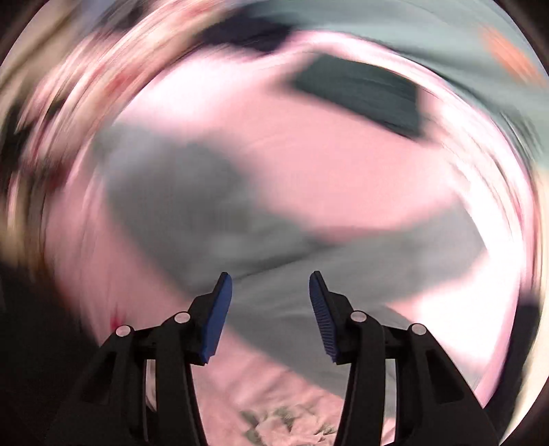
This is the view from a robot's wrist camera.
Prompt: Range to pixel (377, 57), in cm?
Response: 32.6

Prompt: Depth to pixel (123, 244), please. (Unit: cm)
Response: 21.4

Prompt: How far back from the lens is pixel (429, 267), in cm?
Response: 19.6

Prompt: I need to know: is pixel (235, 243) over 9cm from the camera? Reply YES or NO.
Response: YES.

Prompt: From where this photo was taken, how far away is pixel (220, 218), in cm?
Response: 22.1

